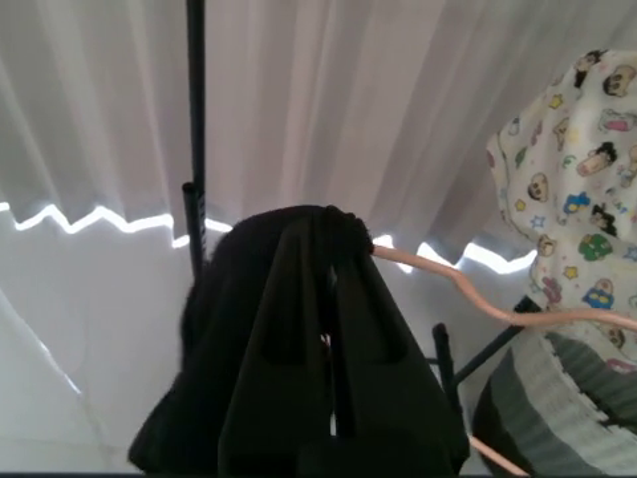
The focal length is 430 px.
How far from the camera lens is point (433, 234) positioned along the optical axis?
155.9cm

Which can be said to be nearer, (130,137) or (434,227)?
(130,137)

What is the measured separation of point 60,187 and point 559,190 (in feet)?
4.553

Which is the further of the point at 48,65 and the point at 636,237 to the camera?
the point at 48,65

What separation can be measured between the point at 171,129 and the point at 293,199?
0.446m

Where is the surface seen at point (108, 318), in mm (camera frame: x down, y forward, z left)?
(242, 1266, 644)

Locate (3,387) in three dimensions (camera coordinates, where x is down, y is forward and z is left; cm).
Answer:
(40.3, 108.7, 85.5)

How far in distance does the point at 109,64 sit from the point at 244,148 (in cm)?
42.6

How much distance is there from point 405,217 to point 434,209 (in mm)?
119

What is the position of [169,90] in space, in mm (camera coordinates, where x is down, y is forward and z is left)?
(-394, 1115, 397)

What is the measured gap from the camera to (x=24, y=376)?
3.661ft

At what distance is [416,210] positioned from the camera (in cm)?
147.7

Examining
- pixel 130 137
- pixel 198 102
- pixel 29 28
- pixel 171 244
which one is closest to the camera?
pixel 198 102

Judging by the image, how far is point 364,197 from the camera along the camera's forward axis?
4.831 feet

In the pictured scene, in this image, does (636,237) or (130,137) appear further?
(130,137)

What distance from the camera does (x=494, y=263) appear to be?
162.6 cm

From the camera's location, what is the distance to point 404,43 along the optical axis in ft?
3.452

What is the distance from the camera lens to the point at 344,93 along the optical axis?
3.798 ft

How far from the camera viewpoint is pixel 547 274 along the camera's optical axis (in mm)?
805

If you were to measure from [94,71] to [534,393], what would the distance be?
130.5 centimetres

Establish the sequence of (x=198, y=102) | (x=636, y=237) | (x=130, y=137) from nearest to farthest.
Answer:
1. (x=198, y=102)
2. (x=636, y=237)
3. (x=130, y=137)

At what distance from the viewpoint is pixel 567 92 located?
74.4cm

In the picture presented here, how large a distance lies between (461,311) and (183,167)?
1.036m
